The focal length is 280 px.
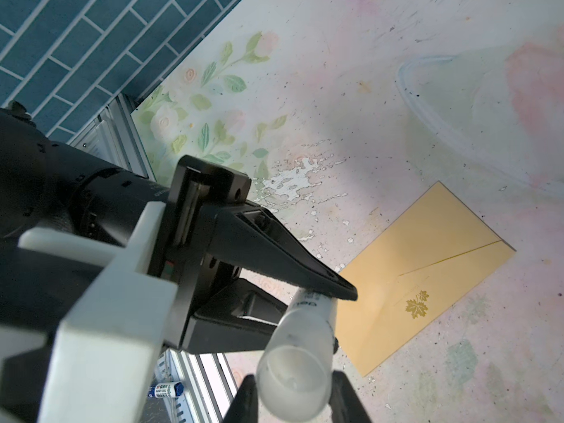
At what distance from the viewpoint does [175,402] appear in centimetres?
42.8

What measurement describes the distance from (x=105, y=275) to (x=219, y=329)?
0.072 m

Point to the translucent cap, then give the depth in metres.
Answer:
(292, 380), 0.084 metres

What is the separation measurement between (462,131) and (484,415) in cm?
30.5

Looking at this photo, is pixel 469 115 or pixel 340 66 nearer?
pixel 469 115

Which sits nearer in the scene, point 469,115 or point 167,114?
point 469,115

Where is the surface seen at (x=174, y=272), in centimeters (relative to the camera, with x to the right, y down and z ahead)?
(-5.2, 2.8, 13.5)

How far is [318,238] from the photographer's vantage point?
1.284 ft

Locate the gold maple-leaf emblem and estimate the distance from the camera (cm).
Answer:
[416, 309], 32.6 cm

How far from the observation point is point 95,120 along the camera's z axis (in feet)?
2.061

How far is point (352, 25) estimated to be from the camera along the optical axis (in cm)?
43.1

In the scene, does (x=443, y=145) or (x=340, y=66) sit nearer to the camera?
(x=443, y=145)

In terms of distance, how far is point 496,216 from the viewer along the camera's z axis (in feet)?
1.032

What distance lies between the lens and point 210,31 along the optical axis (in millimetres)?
596

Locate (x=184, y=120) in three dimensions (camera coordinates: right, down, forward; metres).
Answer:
(-0.180, -0.155, 0.531)

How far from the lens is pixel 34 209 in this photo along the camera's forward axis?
13.5 cm

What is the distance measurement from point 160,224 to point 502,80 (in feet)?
1.357

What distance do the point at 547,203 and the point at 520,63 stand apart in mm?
162

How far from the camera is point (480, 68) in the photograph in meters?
0.351
